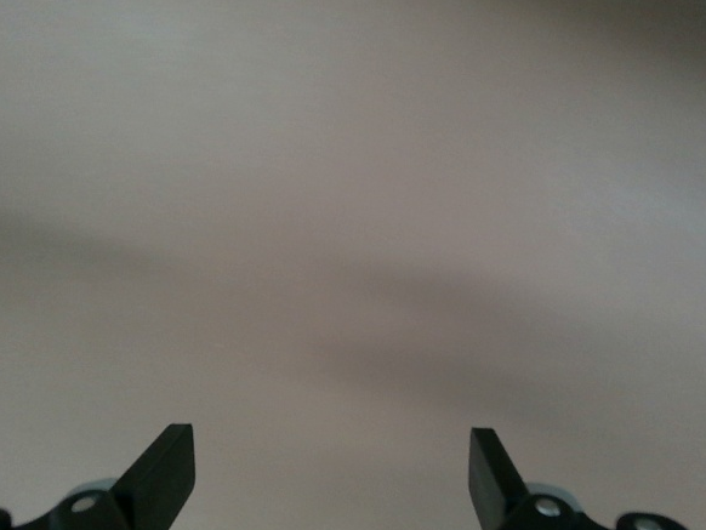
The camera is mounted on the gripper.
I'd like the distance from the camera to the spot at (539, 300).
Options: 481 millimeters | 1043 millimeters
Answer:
481 millimeters
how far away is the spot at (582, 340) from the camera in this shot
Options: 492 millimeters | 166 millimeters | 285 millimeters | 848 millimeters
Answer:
492 millimeters
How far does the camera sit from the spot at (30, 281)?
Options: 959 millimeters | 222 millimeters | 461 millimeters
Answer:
461 millimeters
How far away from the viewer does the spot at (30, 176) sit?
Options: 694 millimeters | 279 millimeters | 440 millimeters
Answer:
440 millimeters
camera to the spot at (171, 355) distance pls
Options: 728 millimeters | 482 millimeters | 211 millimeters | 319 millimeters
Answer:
482 millimeters
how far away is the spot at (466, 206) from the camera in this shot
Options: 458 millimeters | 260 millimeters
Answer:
458 millimeters
